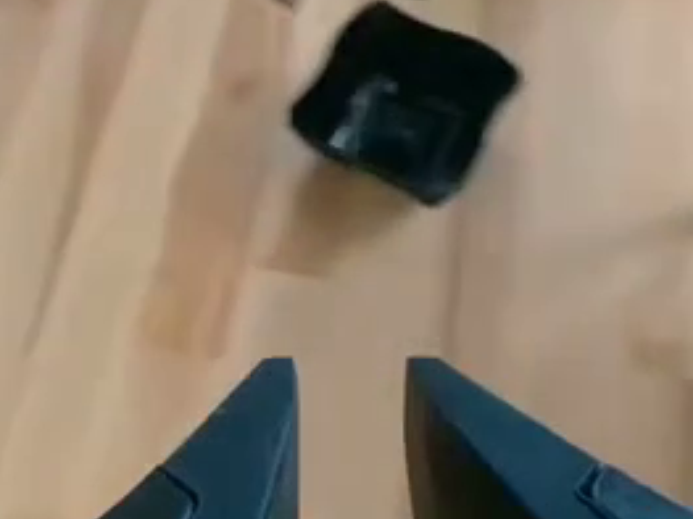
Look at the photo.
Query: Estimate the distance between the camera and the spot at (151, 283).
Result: 40.6 cm
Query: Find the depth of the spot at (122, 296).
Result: 40.2 cm
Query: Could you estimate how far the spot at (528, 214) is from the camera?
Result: 43.3 cm
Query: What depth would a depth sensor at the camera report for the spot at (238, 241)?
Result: 41.8 cm
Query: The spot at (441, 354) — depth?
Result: 40.0 cm
